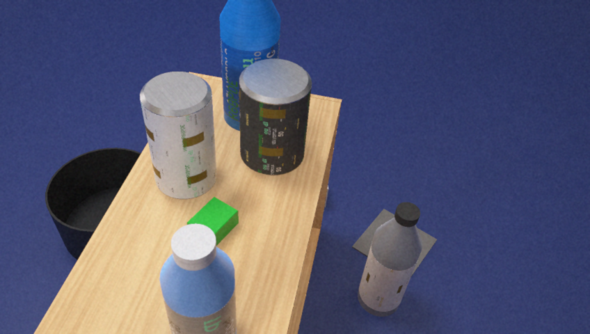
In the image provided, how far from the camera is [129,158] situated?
0.87 metres

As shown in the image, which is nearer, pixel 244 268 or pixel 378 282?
pixel 244 268

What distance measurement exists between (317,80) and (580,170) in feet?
1.85

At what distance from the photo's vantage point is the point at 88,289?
47.8 centimetres

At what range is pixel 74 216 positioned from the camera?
872 mm

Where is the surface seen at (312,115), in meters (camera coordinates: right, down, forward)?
(0.022, -0.066, 0.668)

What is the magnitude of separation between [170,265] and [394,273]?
1.319 feet

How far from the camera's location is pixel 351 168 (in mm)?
996

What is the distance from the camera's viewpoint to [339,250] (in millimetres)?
864

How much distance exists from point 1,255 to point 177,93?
1.696ft

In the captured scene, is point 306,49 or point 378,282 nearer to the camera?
point 378,282

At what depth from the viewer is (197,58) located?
1210 millimetres

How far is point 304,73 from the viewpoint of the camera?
54.3 cm

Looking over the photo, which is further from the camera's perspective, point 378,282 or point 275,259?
point 378,282

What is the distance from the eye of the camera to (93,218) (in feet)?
2.86

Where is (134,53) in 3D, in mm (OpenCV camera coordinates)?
(-366, -258, 1206)

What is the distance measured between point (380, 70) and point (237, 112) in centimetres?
67.9
